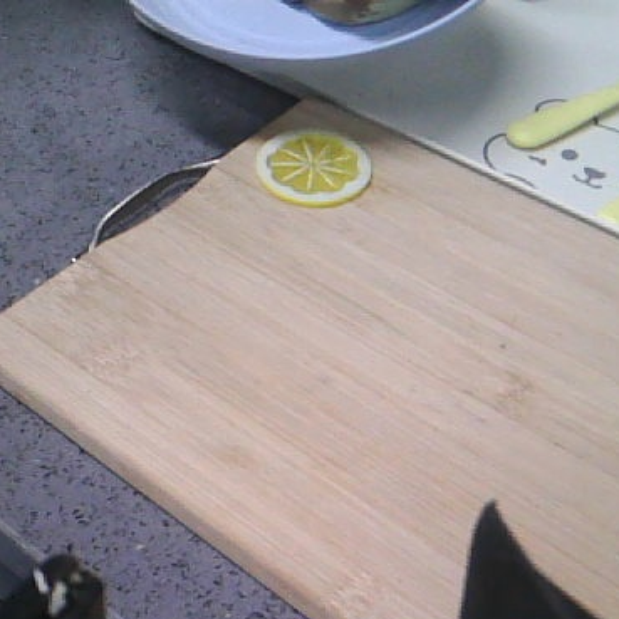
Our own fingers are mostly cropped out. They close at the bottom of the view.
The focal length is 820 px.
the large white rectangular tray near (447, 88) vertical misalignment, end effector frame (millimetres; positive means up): 62
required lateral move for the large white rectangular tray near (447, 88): right
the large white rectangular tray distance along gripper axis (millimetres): 427
